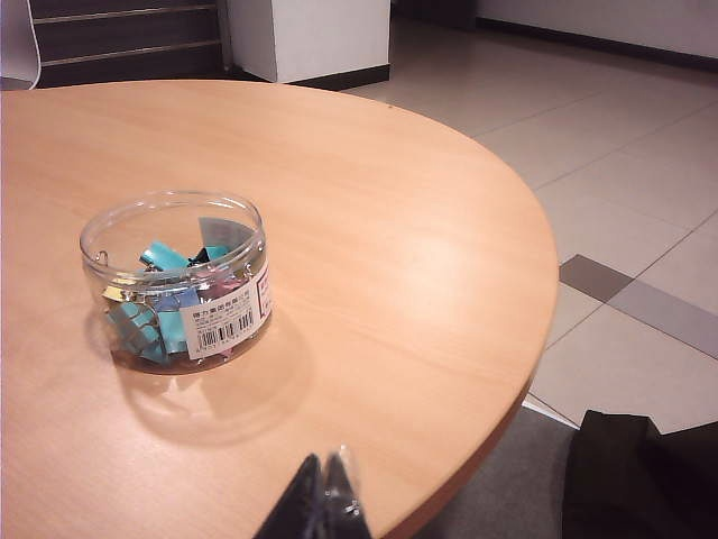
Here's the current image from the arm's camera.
Comparing point (165, 58) and point (456, 288), the more distant object is point (165, 58).
Subtracting the depth of point (260, 314) from that of point (138, 25) gives 8.9 feet.
Looking at point (267, 30) and point (473, 64), what sits nearer the lens is point (267, 30).
In the real scene, point (312, 345) and point (456, 288) are separated by 0.4 feet, point to point.
Measured from the camera, point (312, 345) is 1.0 feet away.
